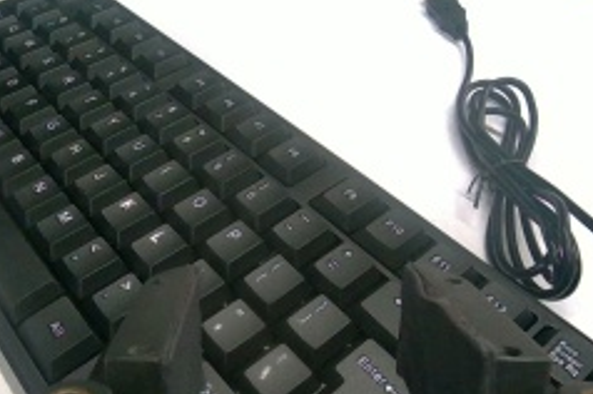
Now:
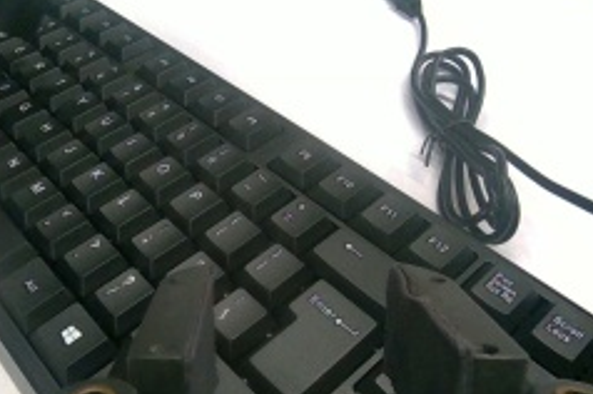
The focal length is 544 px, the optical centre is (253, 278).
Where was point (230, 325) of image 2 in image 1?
[270, 386]
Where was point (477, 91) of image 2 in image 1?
[529, 127]
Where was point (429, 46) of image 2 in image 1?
[476, 73]
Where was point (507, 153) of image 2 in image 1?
[569, 204]
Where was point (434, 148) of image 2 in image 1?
[484, 188]
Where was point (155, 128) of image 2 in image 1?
[190, 156]
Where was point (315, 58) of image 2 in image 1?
[354, 81]
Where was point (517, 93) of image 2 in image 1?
[567, 129]
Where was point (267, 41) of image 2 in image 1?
[305, 59]
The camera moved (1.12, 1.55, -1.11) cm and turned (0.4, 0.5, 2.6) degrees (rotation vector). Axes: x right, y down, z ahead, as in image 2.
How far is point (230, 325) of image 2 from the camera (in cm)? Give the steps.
In image 1: (270, 386)
Lens distortion: small
With the camera's turn undone = (270, 386) rotated by (-0.4, -0.5, -2.6) degrees = (270, 389)
Disparity in y = 389 - 325 = 64 px
Pixels from centre = 389 - 278 = 111 px
Depth = (focal length · move down - pixels from centre · move ahead) / disparity = (544 · 1.55 - 111 · (-1.11)) / 64 = (843.2 - (-123.21)) / 64 = 966.41 / 64 = 15.1 cm
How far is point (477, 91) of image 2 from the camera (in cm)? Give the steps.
In image 1: (529, 127)
Lens distortion: small
With the camera's turn undone = (529, 127) rotated by (-0.4, -0.5, -2.6) degrees = (516, 120)
Disparity in x = 516 - 477 = 39 px
Pixels from centre = 516 - 253 = 263 px
Depth = (focal length · move right - pixels from centre · move ahead) / disparity = (544 · 1.12 - 263 · (-1.11)) / 39 = (609.28 - (-291.93)) / 39 = 901.21 / 39 = 23.1 cm
